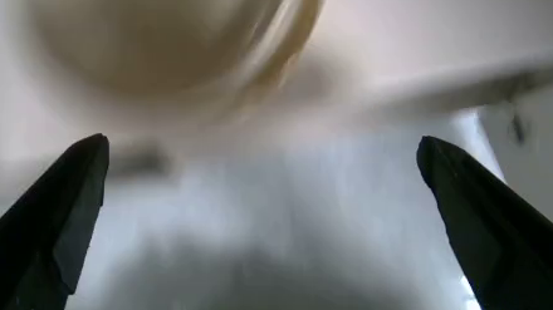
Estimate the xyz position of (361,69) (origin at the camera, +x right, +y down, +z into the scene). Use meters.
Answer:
(0.042, -0.043, 0.211)

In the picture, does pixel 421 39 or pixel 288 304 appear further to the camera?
pixel 288 304

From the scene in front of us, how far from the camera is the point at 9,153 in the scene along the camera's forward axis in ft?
0.91

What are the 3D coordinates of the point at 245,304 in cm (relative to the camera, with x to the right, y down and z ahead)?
(-5.0, 23.9, 65.5)

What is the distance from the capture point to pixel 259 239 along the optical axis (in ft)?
2.13

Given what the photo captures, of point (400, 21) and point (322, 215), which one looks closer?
point (400, 21)

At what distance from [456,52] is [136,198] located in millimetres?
603

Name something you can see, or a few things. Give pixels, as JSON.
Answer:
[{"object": "bowl", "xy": [170, 8]}]

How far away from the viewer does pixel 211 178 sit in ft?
2.18

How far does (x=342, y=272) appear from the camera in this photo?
62.2 centimetres

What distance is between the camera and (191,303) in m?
0.68

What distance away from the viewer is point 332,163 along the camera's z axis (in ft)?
2.04

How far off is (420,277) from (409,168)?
154mm

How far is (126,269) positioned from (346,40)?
0.63 metres

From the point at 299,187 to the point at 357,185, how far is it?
8.5 centimetres

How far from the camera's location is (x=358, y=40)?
211 mm

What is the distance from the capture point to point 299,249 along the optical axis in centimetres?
63.6
